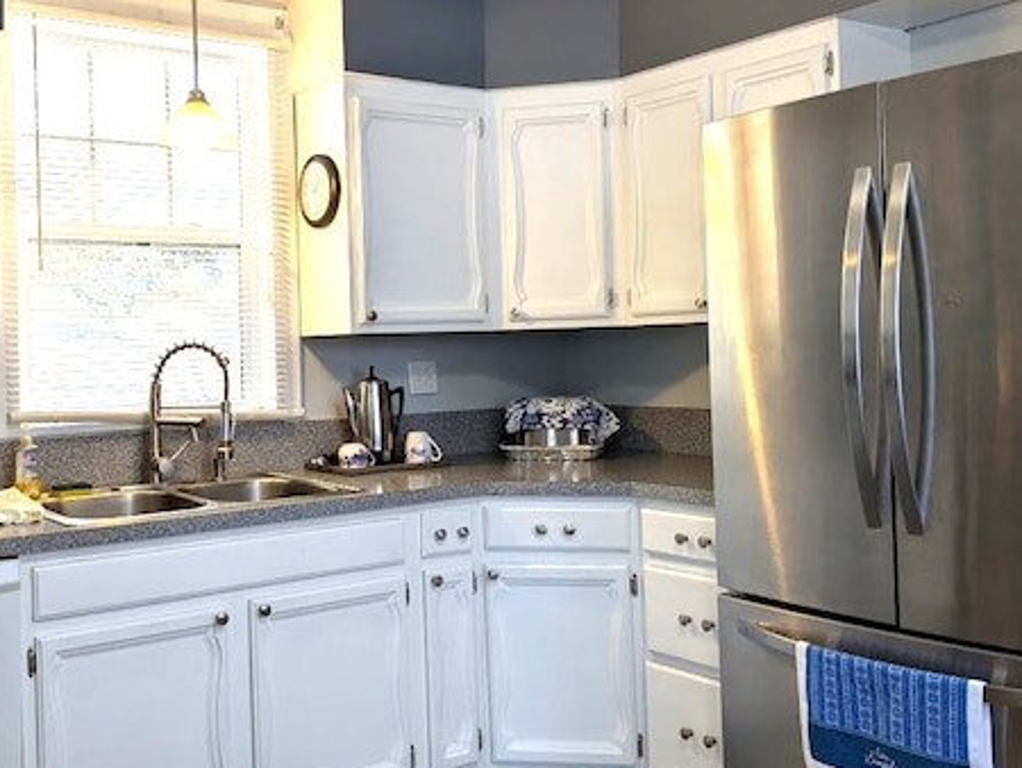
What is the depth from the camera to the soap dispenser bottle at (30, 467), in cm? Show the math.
Opposite edges: (23, 427), (33, 498)
Physical span parallel to the image plane ≈ 19.3 cm
Span in the image = √((33 - 23)² + (498 - 427)²) = 72 px
Focal length ≈ 1100 px
Depth = focal length · physical span / span in the image = 1100 · 19.3 / 72 = 294.9 cm
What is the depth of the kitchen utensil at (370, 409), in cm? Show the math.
Opposite edges: (375, 369), (375, 462)
Physical span parallel to the image plane ≈ 29.2 cm
Span in the image = 462 - 369 = 93 px
Depth = focal length · physical span / span in the image = 1100 · 29.2 / 93 = 345.4 cm
